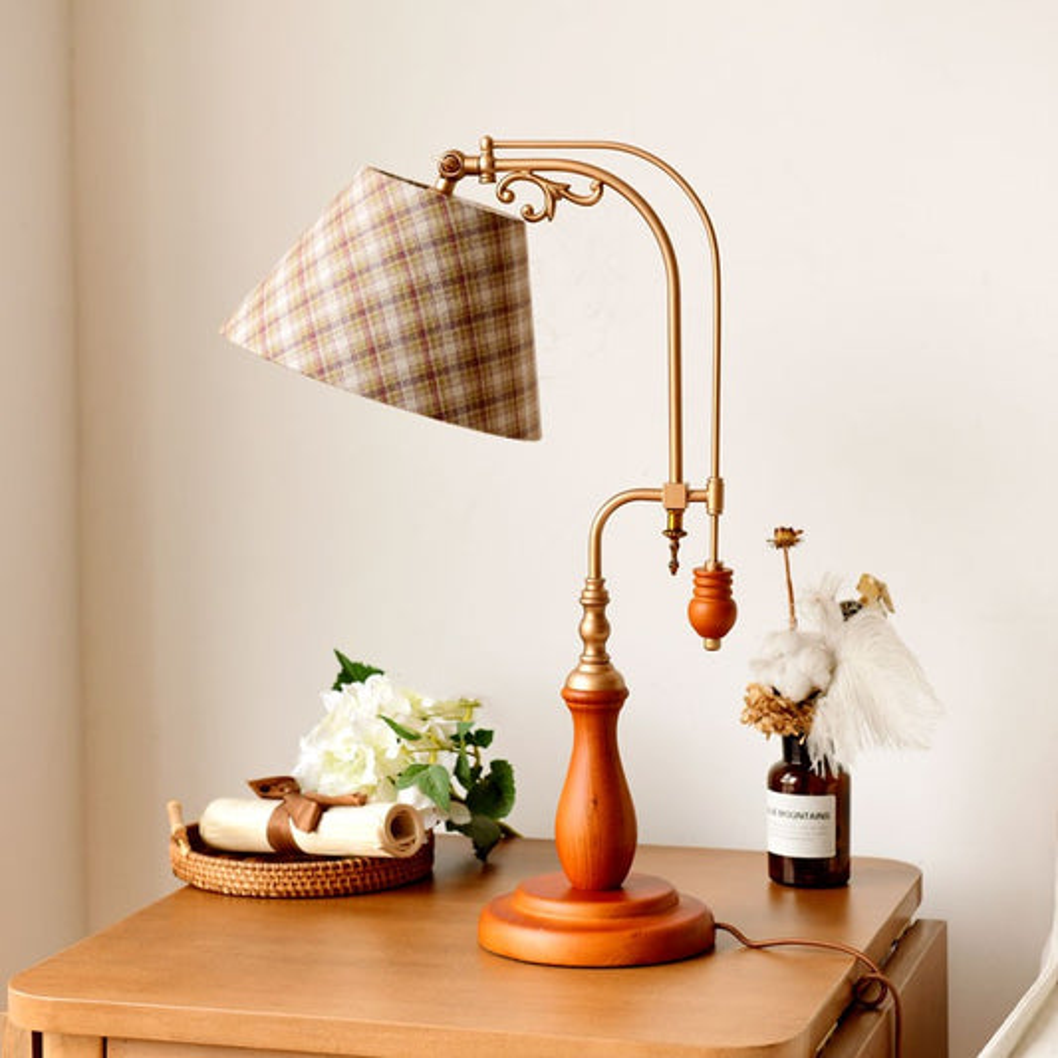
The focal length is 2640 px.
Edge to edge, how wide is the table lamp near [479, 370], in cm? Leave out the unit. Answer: 34.4
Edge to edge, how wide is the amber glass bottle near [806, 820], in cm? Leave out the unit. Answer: 6.2
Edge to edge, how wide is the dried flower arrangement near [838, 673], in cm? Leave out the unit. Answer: 18.0
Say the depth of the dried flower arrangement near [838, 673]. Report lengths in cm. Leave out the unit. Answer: 204.2
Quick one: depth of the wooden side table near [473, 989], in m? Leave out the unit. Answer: 1.823
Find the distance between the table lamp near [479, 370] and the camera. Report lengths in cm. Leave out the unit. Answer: 186.0
